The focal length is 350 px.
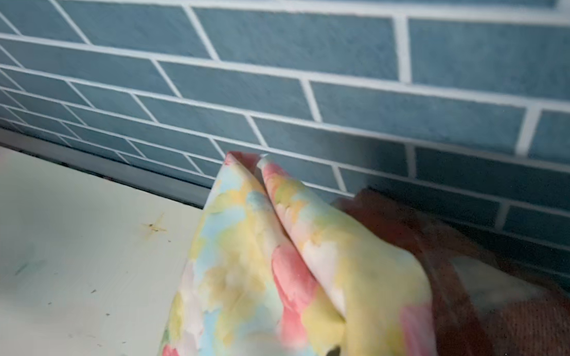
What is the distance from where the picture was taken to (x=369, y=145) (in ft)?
0.73

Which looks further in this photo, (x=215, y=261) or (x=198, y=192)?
(x=198, y=192)

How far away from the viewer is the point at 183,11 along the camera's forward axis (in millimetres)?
211

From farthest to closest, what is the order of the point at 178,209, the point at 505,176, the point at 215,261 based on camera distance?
the point at 178,209 → the point at 505,176 → the point at 215,261

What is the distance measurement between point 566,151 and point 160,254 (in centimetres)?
36.7

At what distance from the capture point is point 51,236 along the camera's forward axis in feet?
1.51

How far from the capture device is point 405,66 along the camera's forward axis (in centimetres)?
16.0

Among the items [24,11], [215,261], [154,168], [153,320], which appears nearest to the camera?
[215,261]

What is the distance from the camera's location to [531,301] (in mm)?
159

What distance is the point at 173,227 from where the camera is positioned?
0.41 meters

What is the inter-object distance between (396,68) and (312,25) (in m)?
0.05

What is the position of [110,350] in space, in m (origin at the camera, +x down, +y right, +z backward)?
(0.143, -0.149, -0.351)

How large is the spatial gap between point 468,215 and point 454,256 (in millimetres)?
58

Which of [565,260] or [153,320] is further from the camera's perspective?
[153,320]

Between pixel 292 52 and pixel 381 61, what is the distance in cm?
5.1

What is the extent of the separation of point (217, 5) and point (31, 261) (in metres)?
0.39

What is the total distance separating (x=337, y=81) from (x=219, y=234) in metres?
0.10

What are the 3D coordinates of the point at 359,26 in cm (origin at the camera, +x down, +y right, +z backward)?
(-6.6, 3.6, -15.7)

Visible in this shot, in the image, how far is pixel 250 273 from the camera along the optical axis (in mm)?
142

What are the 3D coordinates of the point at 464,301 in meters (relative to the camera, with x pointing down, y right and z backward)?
(0.060, 0.094, -0.168)

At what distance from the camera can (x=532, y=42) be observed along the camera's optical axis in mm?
120

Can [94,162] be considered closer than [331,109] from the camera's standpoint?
No

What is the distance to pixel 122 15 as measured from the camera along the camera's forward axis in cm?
24.4
